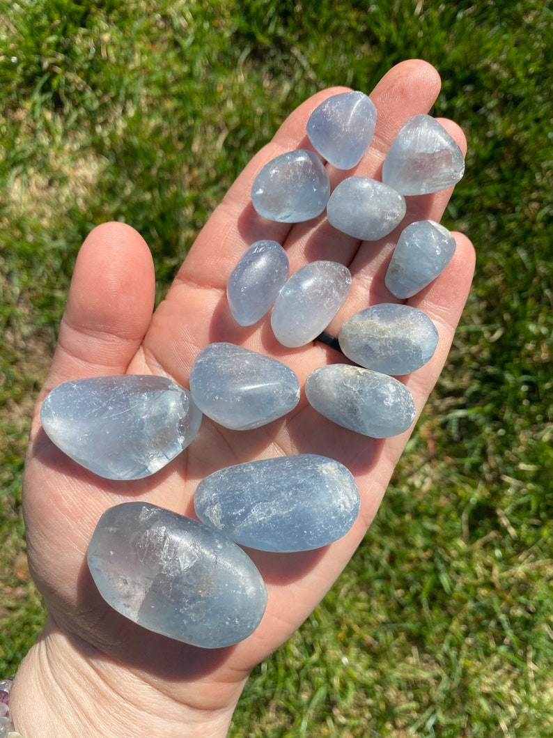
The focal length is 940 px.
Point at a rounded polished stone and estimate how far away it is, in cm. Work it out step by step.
Pixel: (176, 575)
Edge pixels: (93, 533), (259, 621)
Size in pixels = √((259 - 93)² + (621 - 533)²) = 188 px
True size ≈ 4.6 cm
Depth = focal length · true size / size in pixels = 940 · 4.6 / 188 = 23.0 cm
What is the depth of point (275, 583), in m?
0.247
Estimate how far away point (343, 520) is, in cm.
24.0
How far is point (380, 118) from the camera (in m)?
0.277
